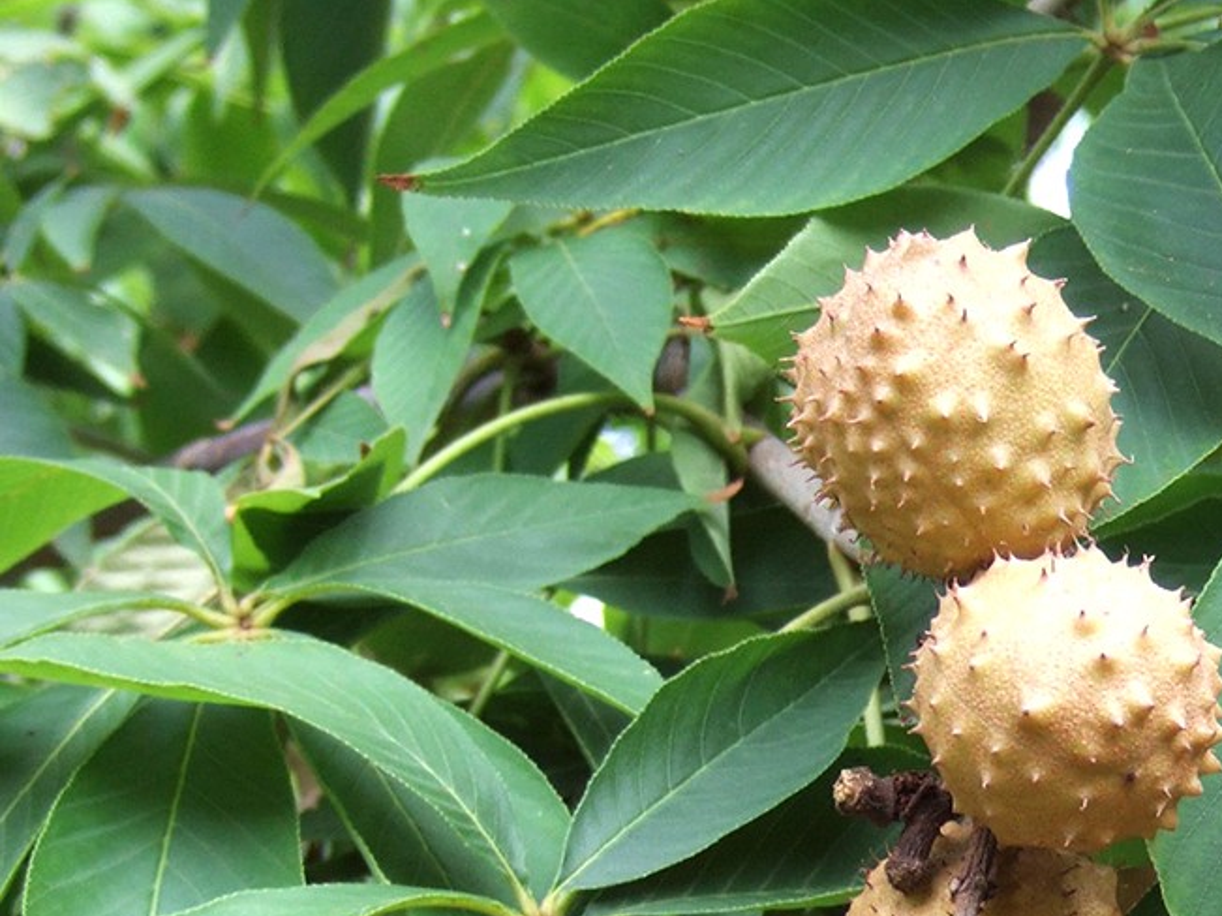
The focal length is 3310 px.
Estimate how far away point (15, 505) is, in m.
0.507
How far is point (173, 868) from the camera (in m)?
0.470
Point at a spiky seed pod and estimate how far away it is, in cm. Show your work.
Pixel: (956, 404)
Endpoints: (866, 258), (1042, 549)
Apparent size = sqrt((1042 - 866)**2 + (549 - 258)**2) = 340 px
Physical size ~ 4.5 cm
Distance = focal length * physical size / apparent size = 3310 * 4.5 / 340 = 43.8 cm
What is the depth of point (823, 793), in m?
0.473
